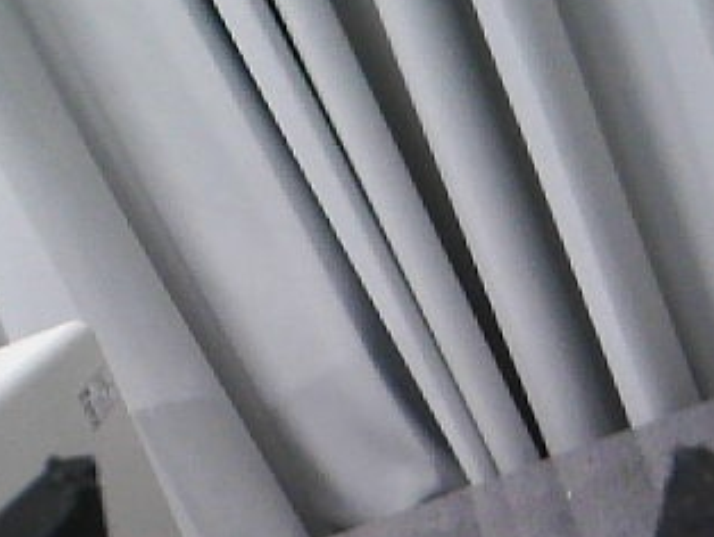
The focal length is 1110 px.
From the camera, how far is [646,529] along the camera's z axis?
1.867ft

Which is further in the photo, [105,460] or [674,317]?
[674,317]

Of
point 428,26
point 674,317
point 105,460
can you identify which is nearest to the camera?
point 105,460

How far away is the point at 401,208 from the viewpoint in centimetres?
70.3

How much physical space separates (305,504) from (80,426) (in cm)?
29.0

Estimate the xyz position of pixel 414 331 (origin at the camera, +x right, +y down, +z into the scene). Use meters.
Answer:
(0.037, 0.040, 0.717)

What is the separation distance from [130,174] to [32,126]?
0.234 ft

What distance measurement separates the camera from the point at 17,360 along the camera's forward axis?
51.0cm

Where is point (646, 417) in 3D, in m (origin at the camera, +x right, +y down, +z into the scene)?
(0.187, 0.096, 0.715)

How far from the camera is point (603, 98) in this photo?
727mm

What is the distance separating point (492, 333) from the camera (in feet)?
2.427

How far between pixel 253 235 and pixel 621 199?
24.6 cm

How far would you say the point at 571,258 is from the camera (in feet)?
2.318

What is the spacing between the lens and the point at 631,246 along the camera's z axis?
709 mm

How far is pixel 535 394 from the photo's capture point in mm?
729

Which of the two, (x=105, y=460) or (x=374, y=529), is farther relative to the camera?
(x=374, y=529)

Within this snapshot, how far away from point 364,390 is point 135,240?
7.21 inches

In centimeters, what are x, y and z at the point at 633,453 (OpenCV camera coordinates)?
(16.5, 11.1, 66.5)

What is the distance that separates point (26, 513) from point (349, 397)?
0.655 meters

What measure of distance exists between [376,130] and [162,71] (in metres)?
0.152

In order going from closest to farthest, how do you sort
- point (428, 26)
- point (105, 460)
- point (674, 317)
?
point (105, 460) < point (428, 26) < point (674, 317)

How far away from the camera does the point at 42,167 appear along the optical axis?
713 mm

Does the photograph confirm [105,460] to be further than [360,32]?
No
